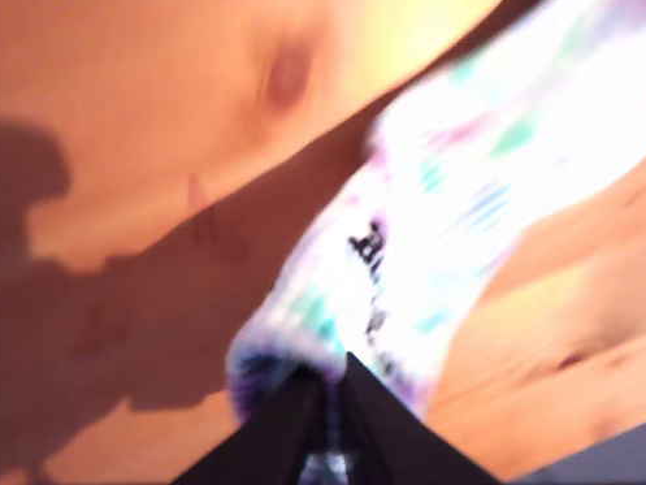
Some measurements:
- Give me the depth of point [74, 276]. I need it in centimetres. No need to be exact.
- 23 cm
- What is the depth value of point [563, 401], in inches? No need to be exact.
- 11 in
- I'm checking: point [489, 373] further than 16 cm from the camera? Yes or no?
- Yes
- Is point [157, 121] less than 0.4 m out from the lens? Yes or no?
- Yes
